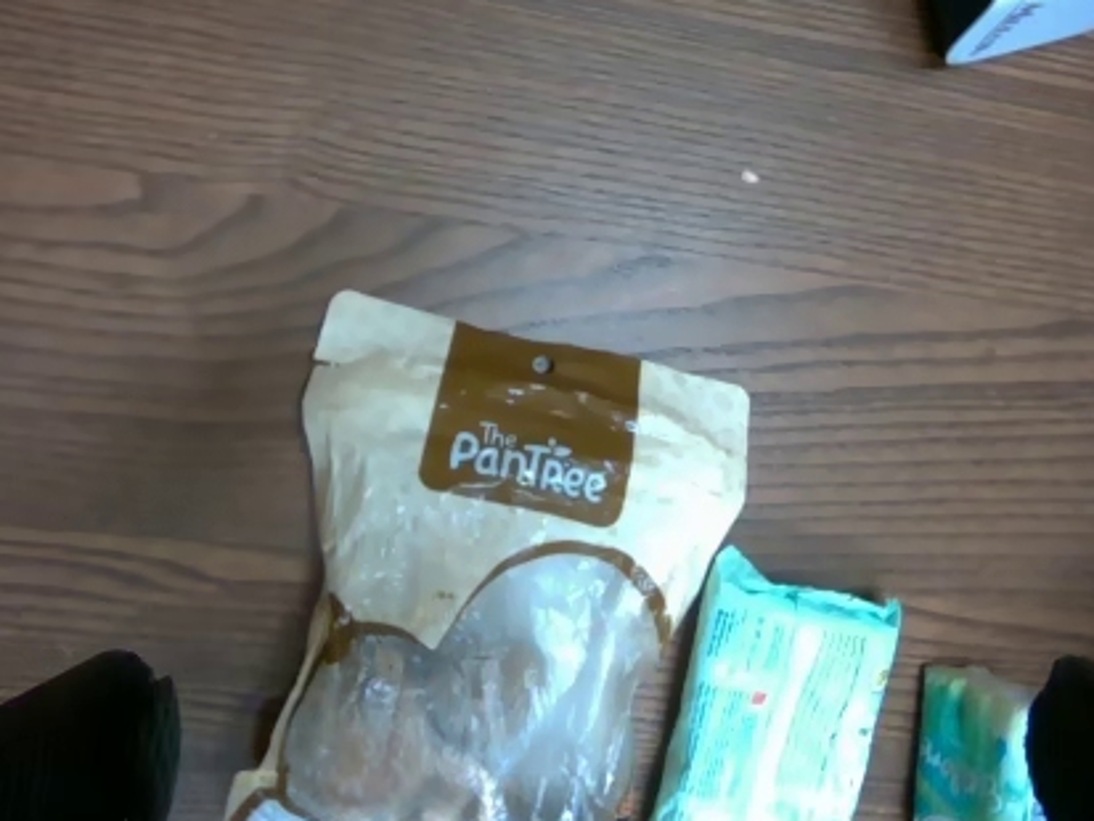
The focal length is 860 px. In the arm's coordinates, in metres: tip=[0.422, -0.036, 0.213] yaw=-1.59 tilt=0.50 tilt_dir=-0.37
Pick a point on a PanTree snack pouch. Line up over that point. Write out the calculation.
PanTree snack pouch: at (533, 464)
Where the gripper would land: (465, 511)
Error right in the picture ≈ 0.023 m
Error up in the picture ≈ 0.015 m
Picture right, in the arm's axes = (cos(yaw), sin(yaw)) = (cos(-1.59), sin(-1.59)) = (-0.019, -1.000)
Picture up, in the arm's axes = (-sin(yaw), cos(yaw)) = (1.000, -0.019)
Move = error right · picture right + error up · picture up = 0.023 · (-0.019, -1.000) + 0.015 · (1.000, -0.019) = (0.015, -0.023) m
Target = tip + move = (0.422, -0.036) + (0.015, -0.023) = (0.437, -0.059) m
Length of the move = √(0.015² + (-0.023)²) = 0.027 m
Lined up already (within 0.02 m)? 0.027 ≥ 0.02, so no
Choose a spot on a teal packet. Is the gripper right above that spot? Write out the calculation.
Teal packet: at (769, 748)
Where the gripper would land: (465, 511)
Error right in the picture ≈ 0.110 m
Error up in the picture ≈ -0.087 m
Picture right, in the arm's axes = (cos(yaw), sin(yaw)) = (cos(-1.59), sin(-1.59)) = (-0.019, -1.000)
Picture up, in the arm's axes = (-sin(yaw), cos(yaw)) = (1.000, -0.019)
Move = error right · picture right + error up · picture up = 0.110 · (-0.019, -1.000) + (-0.087) · (1.000, -0.019) = (-0.089, -0.108) m
Target = tip + move = (0.422, -0.036) + (-0.089, -0.108) = (0.333, -0.144) m
Length of the move = √((-0.089)² + (-0.108)²) = 0.140 m
Lined up (within 0.02 m)? 0.140 ≥ 0.02, so no
